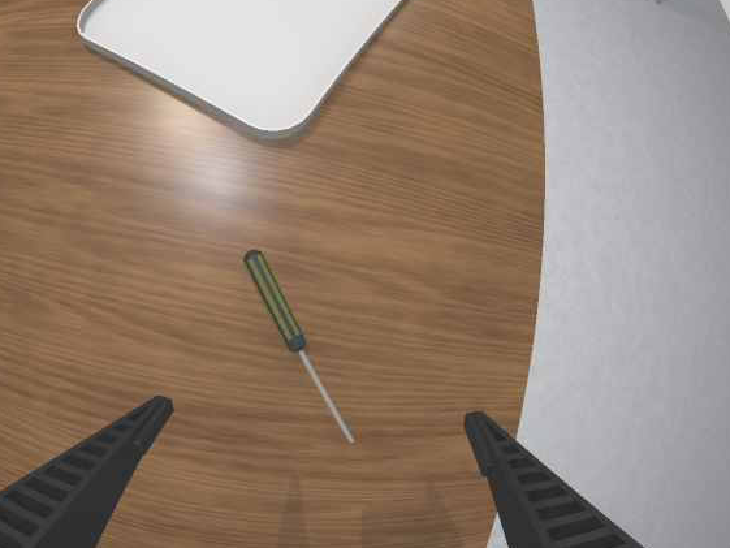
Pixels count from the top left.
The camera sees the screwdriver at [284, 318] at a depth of 23 cm.
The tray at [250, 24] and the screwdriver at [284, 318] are 23 cm apart.
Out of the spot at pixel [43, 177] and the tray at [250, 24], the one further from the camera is the tray at [250, 24].
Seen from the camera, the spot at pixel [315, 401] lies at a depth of 25 cm.
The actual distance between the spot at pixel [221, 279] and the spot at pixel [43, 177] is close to 17 cm.
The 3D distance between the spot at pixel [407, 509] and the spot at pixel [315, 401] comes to 12 cm.
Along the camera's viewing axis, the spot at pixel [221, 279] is 24 cm out.
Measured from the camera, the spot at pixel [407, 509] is 26 cm away.
